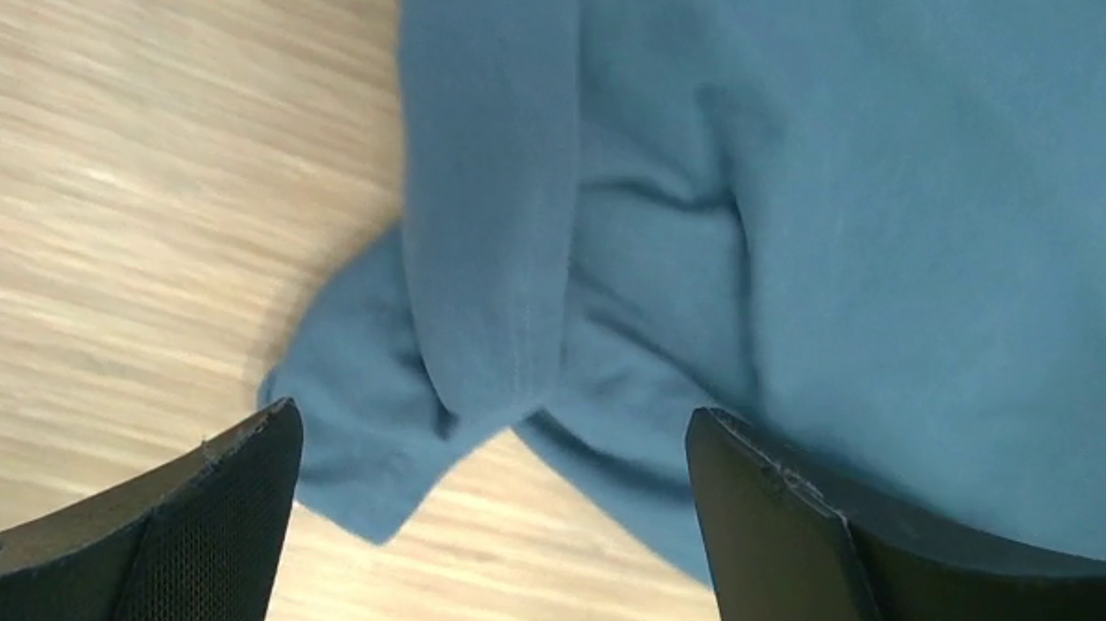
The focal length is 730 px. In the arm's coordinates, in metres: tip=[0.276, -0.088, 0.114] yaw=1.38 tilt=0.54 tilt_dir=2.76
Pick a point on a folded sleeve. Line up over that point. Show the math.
Folded sleeve: pixel (478, 255)
Where the gripper would land: (467, 289)
Offset right in the image ≈ 0.004 m
Offset up in the image ≈ 0.011 m
Image right, in the arm's axes = (cos(yaw), sin(yaw)) = (cos(1.38), sin(1.38)) = (0.190, 0.982)
Image up, in the arm's axes = (-sin(yaw), cos(yaw)) = (-0.982, 0.190)
Move = offset right × image right + offset up × image up = 0.004 × (0.190, 0.982) + 0.011 × (-0.982, 0.190) = (-0.010, 0.006) m
Target = tip + move = (0.276, -0.088) + (-0.010, 0.006) = (0.266, -0.082) m
Length of the move = √((-0.010)² + 0.006²) = 0.012 m
Lined up to begin with (within 0.02 m)? 0.012 < 0.02, so yes
